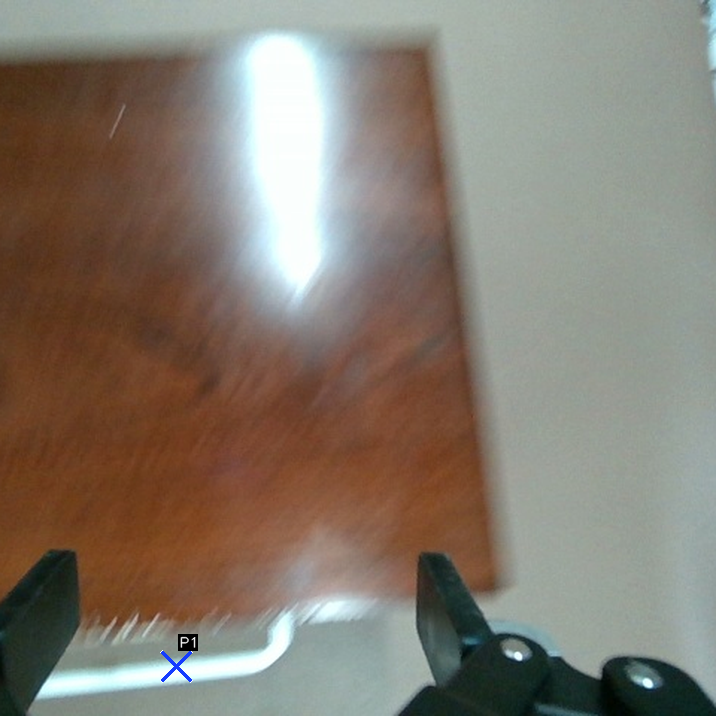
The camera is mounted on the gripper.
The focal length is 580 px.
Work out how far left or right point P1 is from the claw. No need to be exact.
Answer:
Left 44 mm.
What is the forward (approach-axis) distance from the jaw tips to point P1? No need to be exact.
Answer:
117 mm.
